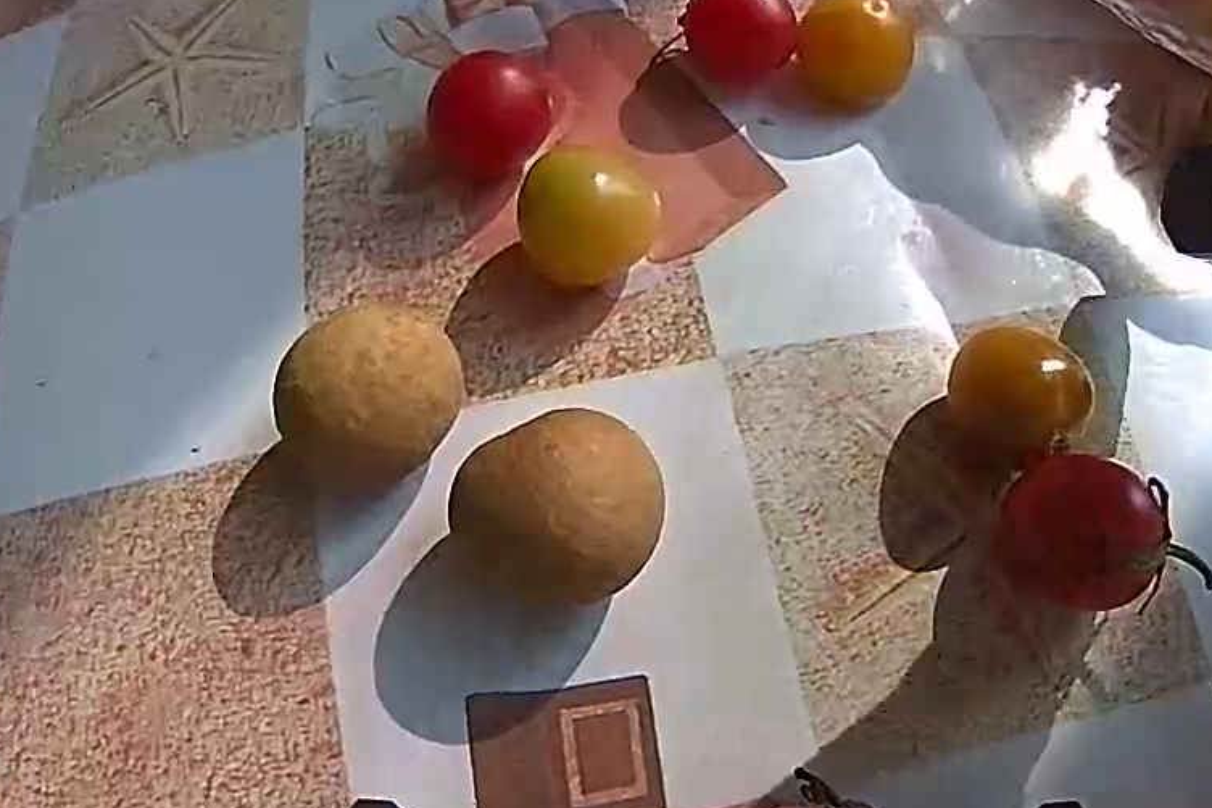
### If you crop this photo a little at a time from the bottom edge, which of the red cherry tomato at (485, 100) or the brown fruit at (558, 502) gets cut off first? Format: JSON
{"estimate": "the brown fruit"}

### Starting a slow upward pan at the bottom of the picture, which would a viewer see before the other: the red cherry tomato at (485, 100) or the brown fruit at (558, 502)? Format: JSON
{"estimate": "the brown fruit"}

